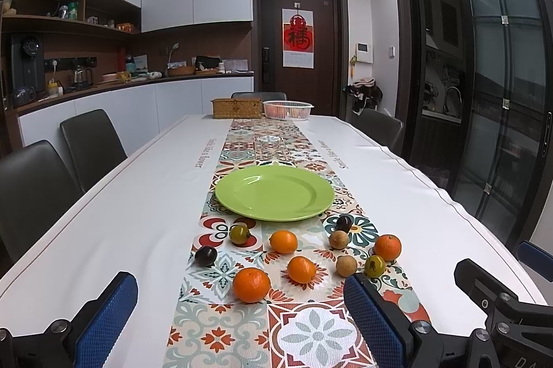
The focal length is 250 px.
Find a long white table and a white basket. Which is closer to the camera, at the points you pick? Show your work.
Long white table: pixel (145, 203), depth ≈ 46.8 cm
White basket: pixel (287, 108), depth ≈ 119.2 cm
Depths: 46.8 < 119.2
Closer to the camera: long white table
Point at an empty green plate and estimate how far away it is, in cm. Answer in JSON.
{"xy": [274, 192], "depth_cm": 48.5}
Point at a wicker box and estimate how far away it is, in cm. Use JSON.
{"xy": [237, 107], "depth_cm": 122.7}
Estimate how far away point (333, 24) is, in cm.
207.1
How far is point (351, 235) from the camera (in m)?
0.360
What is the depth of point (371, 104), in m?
2.055
